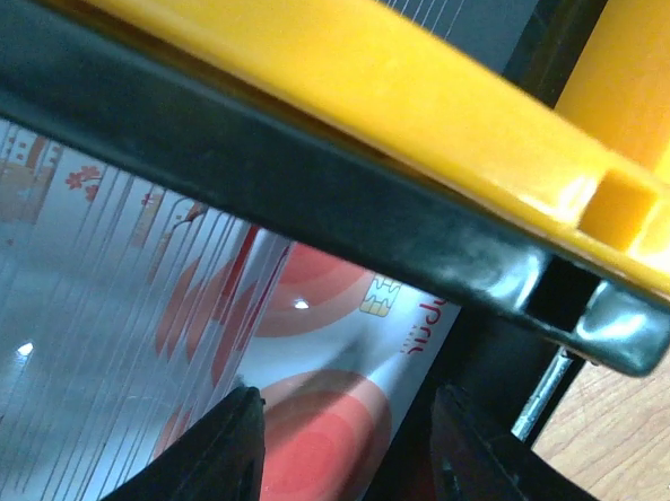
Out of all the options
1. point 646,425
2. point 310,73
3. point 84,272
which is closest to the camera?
point 310,73

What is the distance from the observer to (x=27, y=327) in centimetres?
9.1

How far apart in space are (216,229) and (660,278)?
76 mm

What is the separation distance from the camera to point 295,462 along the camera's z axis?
0.11 m

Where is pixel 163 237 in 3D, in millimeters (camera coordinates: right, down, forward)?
(-35, -3, 91)

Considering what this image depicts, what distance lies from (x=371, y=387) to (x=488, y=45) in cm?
8.7

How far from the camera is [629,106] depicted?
0.291ft

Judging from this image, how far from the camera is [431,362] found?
11.5 cm

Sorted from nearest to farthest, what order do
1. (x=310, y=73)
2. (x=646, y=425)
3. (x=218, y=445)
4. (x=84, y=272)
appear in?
(x=310, y=73) → (x=218, y=445) → (x=84, y=272) → (x=646, y=425)

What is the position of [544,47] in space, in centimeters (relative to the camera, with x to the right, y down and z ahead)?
(5.1, -4.9, 10.6)

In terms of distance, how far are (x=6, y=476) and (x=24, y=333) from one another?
34 mm

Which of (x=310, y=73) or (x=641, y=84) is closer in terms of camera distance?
(x=310, y=73)

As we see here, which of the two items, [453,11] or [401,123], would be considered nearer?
[401,123]

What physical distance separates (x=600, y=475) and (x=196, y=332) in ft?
0.51

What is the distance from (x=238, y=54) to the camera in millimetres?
36

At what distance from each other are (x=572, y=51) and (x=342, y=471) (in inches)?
4.76

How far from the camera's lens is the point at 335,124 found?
3.9 centimetres

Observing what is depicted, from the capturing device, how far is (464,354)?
0.355 ft

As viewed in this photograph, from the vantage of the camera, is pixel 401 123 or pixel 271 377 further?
pixel 271 377

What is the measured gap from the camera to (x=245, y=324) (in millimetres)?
100

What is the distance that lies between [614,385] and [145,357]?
15.1 cm

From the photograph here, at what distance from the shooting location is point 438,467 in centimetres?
9.2

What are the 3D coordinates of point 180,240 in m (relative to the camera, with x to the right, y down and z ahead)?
(-0.032, -0.002, 0.091)
